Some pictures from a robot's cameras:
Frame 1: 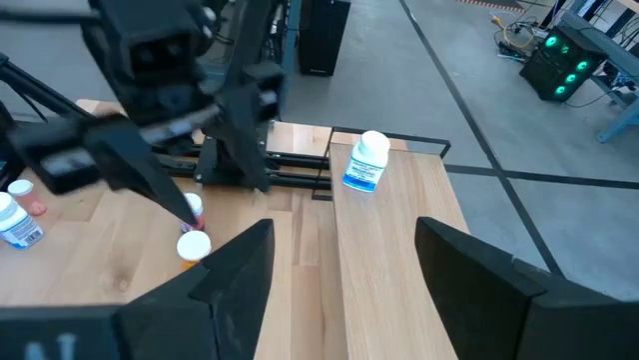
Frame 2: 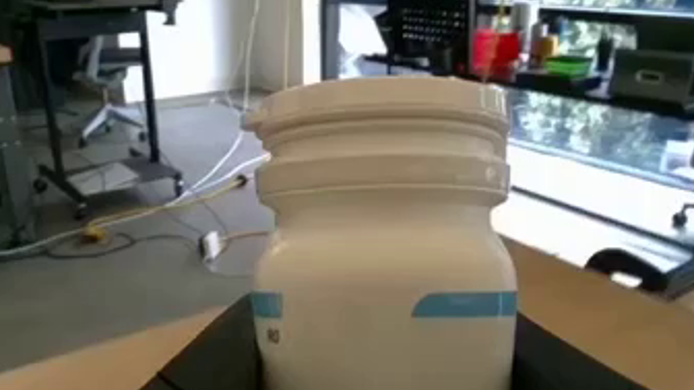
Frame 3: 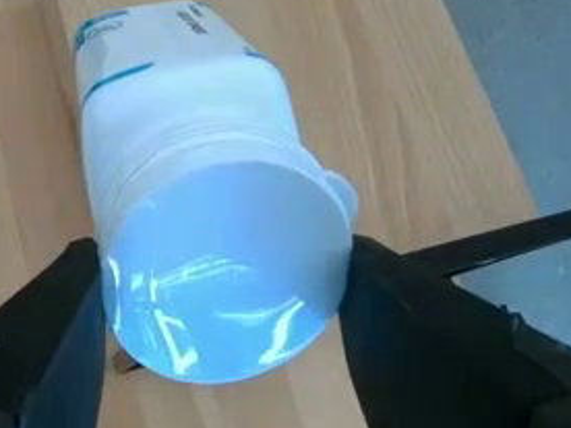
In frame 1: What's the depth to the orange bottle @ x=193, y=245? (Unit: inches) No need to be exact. 18
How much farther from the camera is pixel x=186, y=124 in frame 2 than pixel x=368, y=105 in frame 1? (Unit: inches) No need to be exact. 90
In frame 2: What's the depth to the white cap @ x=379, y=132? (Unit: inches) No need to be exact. 3
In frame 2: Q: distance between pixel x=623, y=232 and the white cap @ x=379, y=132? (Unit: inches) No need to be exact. 108
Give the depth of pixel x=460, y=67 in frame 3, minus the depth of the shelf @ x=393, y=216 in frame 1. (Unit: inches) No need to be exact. -4
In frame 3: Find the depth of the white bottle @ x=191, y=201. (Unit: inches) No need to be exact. 3
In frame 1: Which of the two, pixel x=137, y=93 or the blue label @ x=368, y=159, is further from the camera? blue label @ x=368, y=159
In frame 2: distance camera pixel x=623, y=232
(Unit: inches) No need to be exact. 103
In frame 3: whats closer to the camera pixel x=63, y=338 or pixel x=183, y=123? pixel x=63, y=338
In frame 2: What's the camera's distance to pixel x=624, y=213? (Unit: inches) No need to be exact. 109
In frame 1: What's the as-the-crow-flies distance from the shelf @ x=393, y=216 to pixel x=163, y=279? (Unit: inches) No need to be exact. 14
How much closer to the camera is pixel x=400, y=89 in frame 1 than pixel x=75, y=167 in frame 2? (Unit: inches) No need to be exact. 31
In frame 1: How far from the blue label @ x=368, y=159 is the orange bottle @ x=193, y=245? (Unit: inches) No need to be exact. 11
